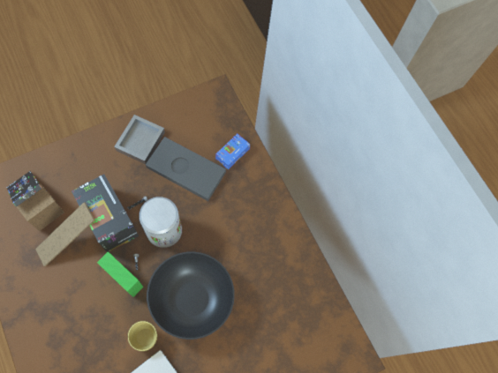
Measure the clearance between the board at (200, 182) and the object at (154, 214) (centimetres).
7 centimetres
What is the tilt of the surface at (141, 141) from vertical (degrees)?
90°
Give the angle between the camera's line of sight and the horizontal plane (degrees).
68°
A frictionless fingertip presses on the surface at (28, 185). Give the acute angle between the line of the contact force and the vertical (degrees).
45°
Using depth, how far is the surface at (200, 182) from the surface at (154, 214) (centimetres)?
16 centimetres
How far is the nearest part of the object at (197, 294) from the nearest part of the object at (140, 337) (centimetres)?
1 centimetre
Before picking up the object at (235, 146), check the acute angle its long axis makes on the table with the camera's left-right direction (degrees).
48°
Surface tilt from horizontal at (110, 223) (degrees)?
0°
